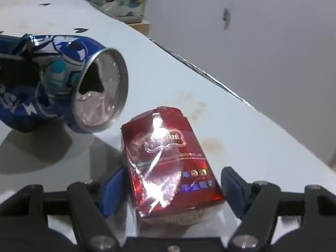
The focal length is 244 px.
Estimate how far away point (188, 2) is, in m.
1.004
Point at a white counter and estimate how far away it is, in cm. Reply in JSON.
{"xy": [7, 147], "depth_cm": 16.8}
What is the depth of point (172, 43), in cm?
115.9
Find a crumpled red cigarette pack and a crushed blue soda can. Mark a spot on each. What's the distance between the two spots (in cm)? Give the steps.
Crumpled red cigarette pack: pixel (170, 167), depth ≈ 12.9 cm
Crushed blue soda can: pixel (56, 84), depth ≈ 12.2 cm
Difference across the image ≈ 7.7 cm
Depth difference = 12.9 − 12.2 = 0.7 cm
Total distance = √(difference across the image² + depth difference²) = √(7.7² + 0.7²) = 7.7 cm
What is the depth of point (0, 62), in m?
0.107
